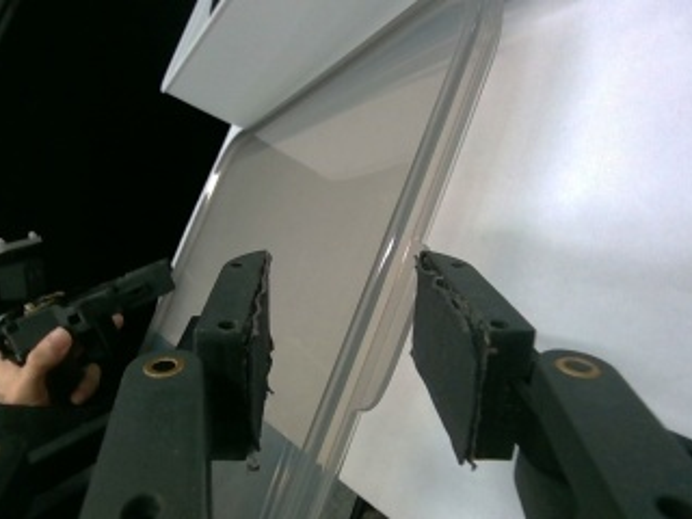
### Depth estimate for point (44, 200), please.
0.912 metres or so.

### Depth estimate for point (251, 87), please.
0.299 metres or so.

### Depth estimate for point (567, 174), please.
0.122 metres or so.

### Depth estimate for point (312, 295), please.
0.202 metres or so.

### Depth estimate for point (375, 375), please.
0.138 metres or so.

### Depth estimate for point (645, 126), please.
0.111 metres or so.

